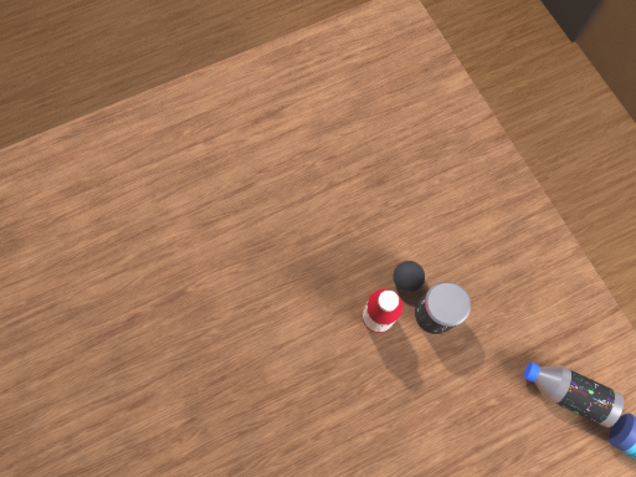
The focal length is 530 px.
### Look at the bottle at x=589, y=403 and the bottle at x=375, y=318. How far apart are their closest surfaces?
Around 23.7 cm.

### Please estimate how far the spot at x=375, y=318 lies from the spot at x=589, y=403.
Around 37.4 cm.

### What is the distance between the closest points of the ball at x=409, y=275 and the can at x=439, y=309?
Around 1.4 cm.

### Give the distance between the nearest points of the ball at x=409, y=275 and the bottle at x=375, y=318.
Around 3.2 cm.

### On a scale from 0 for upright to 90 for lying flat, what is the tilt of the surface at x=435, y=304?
Around 88 deg.

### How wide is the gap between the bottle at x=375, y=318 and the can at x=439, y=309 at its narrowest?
Around 3.8 cm.

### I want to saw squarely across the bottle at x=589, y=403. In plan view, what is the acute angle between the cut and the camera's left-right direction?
Around 63 deg.

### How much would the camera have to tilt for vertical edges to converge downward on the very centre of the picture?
Around 17 deg.

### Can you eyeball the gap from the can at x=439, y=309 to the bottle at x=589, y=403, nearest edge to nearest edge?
Around 13.8 cm.

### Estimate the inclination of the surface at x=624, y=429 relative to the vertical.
Around 1 deg.

